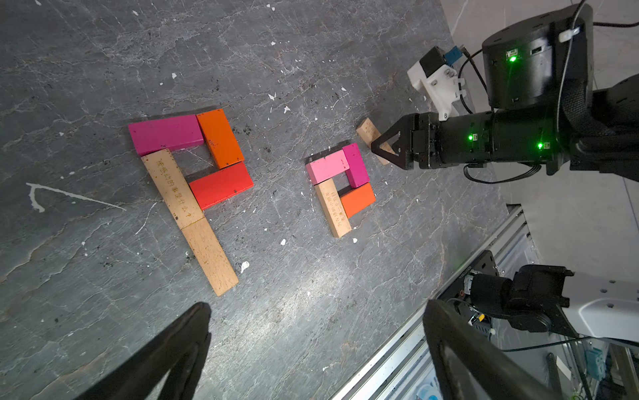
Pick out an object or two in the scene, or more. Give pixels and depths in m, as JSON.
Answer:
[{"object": "floor", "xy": [87, 69], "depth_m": 0.214}]

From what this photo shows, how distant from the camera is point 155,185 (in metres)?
0.216

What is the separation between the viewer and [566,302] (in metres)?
0.301

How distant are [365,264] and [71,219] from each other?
33.2 centimetres

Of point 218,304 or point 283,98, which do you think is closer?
point 218,304

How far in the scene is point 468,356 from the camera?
7.0 cm

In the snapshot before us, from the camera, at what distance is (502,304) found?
0.378 m

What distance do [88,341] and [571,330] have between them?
0.564 m

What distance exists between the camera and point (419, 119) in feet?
0.943

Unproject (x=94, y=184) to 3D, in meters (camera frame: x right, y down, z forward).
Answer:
(-0.207, -0.006, 0.206)

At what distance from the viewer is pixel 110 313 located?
7.88 inches

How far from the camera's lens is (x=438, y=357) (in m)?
0.087

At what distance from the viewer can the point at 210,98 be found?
0.263 m

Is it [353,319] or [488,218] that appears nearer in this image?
[353,319]

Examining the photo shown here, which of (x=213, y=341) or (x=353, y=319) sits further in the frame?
(x=353, y=319)

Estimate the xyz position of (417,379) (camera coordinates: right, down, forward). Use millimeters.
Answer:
(156, 278, 353)

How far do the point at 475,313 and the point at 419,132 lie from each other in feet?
1.218

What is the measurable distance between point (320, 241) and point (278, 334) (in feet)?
0.378
